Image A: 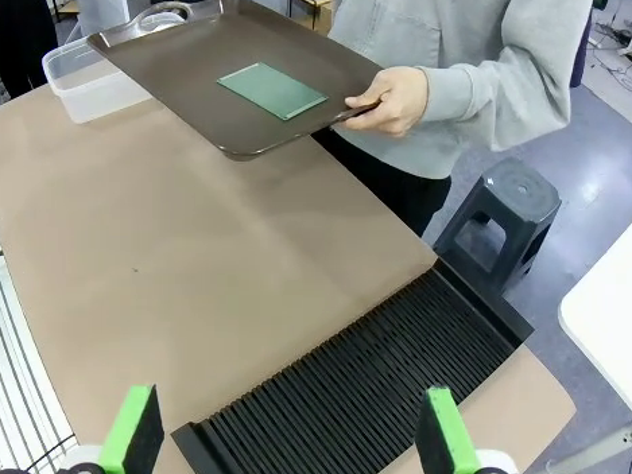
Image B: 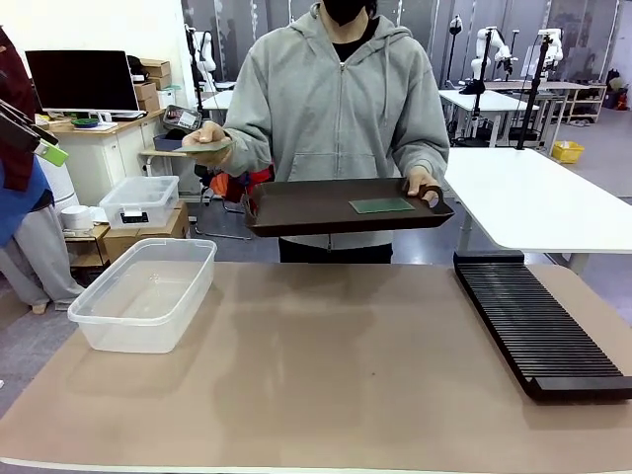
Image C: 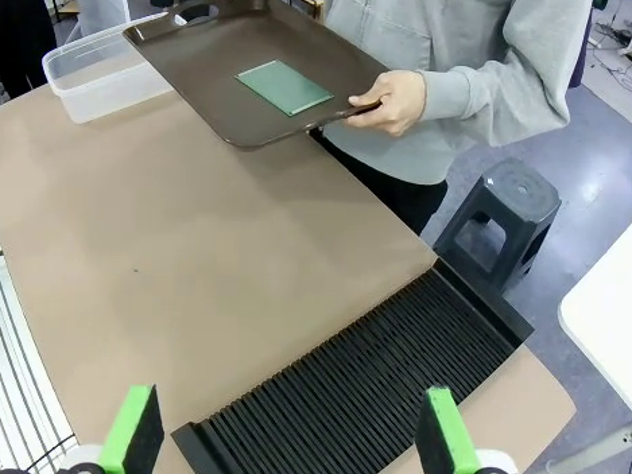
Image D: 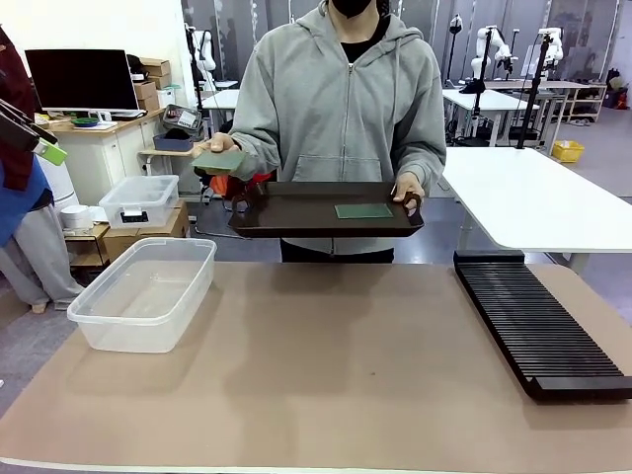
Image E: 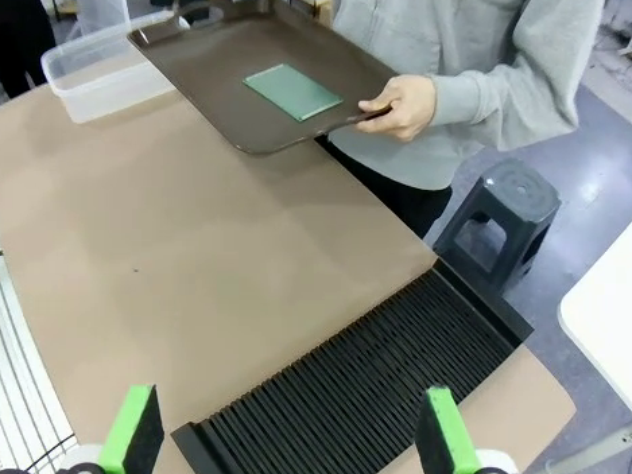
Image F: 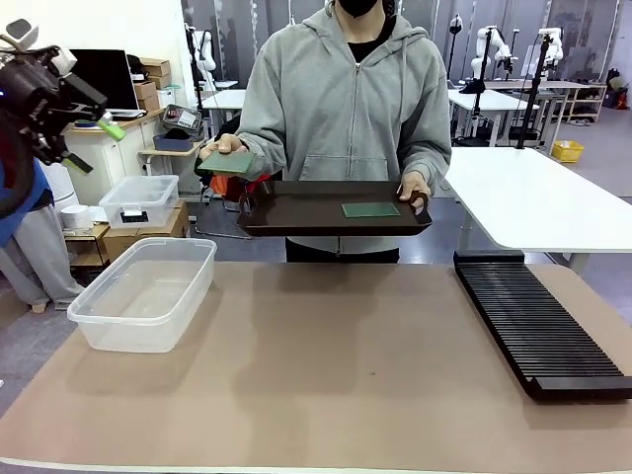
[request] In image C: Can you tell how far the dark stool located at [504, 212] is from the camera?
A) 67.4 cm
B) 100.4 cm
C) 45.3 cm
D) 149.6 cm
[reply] D) 149.6 cm
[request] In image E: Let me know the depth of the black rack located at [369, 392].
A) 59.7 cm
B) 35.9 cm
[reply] A) 59.7 cm
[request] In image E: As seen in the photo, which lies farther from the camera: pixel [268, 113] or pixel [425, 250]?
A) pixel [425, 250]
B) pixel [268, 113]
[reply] A) pixel [425, 250]
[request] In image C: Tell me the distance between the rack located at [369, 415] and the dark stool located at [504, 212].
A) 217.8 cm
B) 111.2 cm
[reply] B) 111.2 cm
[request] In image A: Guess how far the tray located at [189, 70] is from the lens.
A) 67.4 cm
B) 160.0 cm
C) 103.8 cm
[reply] A) 67.4 cm
